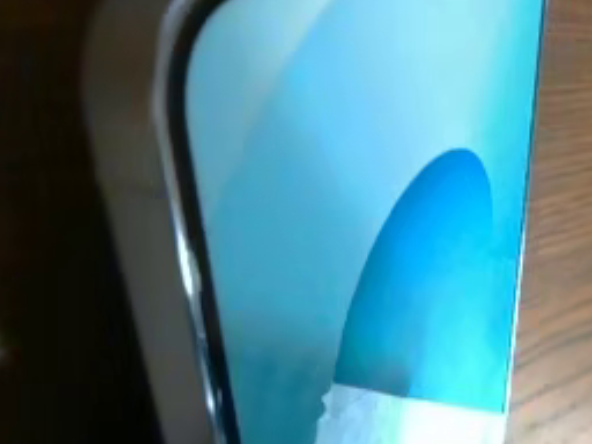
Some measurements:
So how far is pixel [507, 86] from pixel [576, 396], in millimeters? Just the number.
117
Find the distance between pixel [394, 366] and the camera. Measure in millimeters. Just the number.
88
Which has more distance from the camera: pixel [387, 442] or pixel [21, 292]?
pixel [387, 442]
